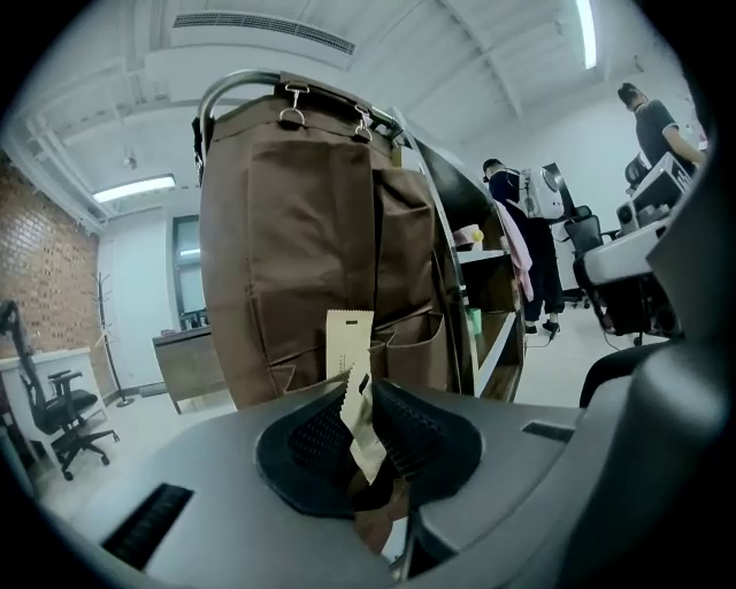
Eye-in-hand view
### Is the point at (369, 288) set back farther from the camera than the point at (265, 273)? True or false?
True

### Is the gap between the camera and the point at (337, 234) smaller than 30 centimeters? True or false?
True

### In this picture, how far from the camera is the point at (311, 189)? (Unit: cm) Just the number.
12.8

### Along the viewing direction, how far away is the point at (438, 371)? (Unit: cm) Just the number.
20.5

